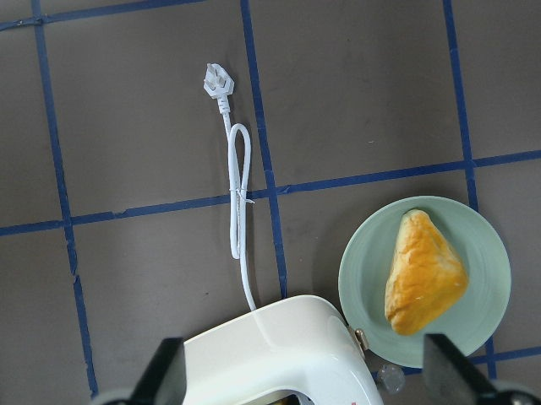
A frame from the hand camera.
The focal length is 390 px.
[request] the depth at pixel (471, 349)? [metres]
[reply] 0.455
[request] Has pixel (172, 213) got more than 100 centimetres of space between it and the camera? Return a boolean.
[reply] False
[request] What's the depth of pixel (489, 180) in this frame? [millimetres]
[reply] 470
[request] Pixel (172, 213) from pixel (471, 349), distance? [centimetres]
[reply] 38.7
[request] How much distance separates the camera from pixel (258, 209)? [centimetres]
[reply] 46.8
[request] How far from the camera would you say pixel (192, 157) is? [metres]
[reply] 0.464
